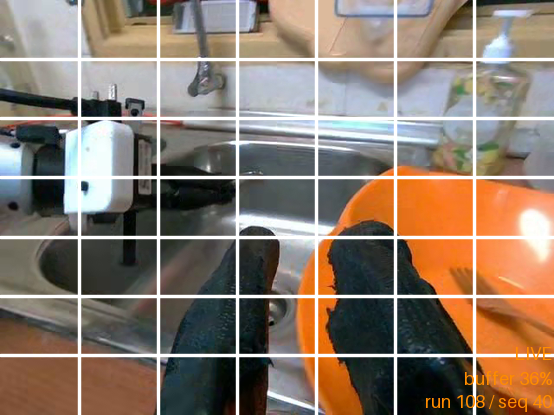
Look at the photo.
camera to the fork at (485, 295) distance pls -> 23.4 centimeters, roughly.
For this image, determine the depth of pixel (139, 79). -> It's about 71.6 centimeters away.
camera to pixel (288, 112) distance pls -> Estimated at 63.1 centimeters.
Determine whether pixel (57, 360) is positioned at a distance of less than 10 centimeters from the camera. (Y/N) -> N
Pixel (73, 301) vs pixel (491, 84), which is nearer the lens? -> It's pixel (73, 301).
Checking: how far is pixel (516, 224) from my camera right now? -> 25.2 centimeters from the camera.
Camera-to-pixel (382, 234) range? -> I'd estimate 9.2 centimeters.
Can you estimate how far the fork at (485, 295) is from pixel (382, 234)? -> About 19.0 centimeters.
